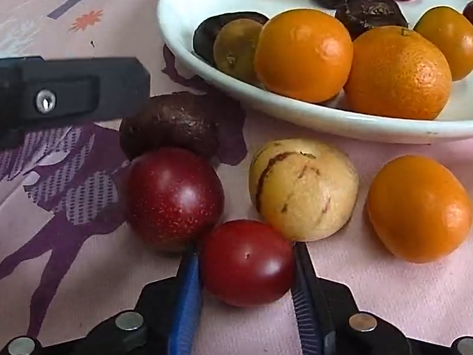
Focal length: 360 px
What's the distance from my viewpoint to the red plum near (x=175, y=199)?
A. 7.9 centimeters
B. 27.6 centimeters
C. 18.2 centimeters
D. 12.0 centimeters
D.
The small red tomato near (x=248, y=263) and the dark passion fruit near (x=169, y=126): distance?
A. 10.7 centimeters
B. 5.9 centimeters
B.
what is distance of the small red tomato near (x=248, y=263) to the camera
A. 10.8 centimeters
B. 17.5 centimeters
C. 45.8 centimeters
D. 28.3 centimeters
A.
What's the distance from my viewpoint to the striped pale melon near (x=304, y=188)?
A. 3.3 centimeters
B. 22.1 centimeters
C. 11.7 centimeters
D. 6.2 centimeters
C.
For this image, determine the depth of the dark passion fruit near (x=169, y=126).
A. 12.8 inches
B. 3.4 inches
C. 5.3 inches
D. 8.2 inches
C.
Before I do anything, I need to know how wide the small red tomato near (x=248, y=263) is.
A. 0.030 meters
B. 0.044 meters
A.
